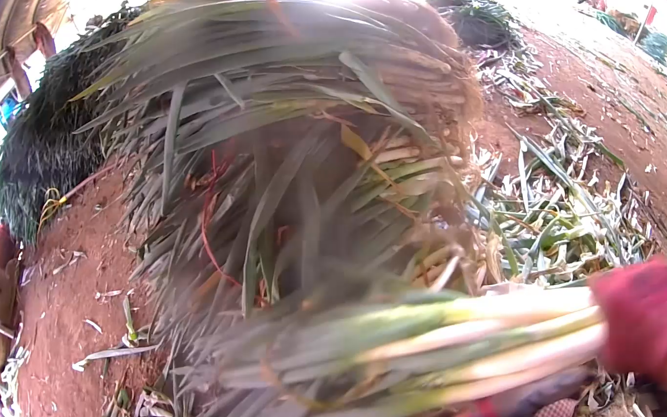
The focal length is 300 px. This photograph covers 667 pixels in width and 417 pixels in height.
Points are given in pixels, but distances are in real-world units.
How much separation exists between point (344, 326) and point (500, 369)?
200 millimetres

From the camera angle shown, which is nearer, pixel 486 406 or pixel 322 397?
pixel 486 406

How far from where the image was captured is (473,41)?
1829 millimetres

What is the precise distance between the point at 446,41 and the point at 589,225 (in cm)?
83.7

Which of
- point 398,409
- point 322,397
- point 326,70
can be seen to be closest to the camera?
point 398,409

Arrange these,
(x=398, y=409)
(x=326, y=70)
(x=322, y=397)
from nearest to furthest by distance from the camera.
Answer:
(x=398, y=409), (x=322, y=397), (x=326, y=70)

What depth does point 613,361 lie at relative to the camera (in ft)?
0.456

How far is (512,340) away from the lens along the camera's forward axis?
23.6 centimetres

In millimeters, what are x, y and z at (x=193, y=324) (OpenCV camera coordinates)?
(-346, 259, 618)

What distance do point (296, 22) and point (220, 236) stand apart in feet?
1.352

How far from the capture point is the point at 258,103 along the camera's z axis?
579 millimetres

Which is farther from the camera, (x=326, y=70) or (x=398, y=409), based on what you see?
(x=326, y=70)

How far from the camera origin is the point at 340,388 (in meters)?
0.362

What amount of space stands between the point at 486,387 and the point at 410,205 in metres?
0.443

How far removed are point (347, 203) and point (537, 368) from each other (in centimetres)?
43.7

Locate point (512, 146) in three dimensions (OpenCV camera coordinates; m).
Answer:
(0.832, -0.320, 1.223)

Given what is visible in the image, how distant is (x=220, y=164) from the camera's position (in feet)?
1.909

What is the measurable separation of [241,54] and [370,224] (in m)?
0.421

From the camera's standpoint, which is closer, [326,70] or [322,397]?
[322,397]

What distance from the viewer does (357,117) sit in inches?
24.70

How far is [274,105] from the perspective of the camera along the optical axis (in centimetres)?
59.0

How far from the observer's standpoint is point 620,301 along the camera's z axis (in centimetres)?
15.0

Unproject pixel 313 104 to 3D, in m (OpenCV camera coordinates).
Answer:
(-0.051, -0.230, 0.641)
